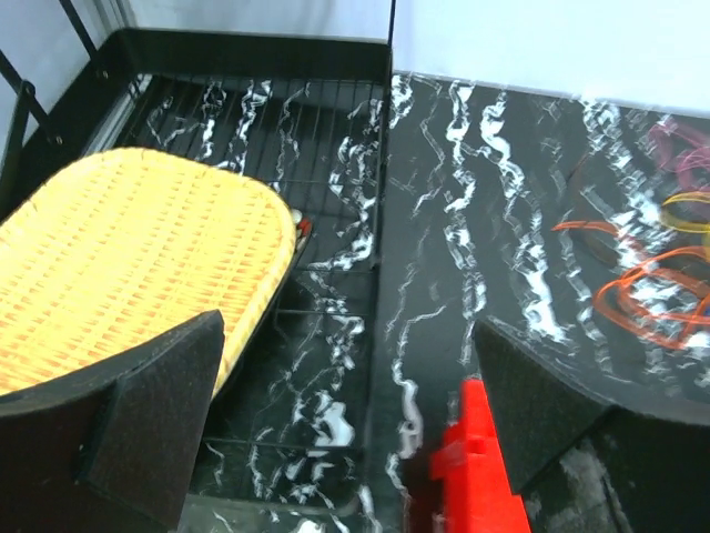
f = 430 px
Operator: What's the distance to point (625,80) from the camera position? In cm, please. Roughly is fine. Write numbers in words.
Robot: fifty centimetres
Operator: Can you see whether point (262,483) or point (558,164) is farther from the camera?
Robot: point (558,164)
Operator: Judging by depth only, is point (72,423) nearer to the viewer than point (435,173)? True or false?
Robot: true
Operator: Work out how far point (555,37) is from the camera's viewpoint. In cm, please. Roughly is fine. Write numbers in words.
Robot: forty-six centimetres
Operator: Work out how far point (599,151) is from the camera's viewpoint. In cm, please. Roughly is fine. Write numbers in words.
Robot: forty-seven centimetres
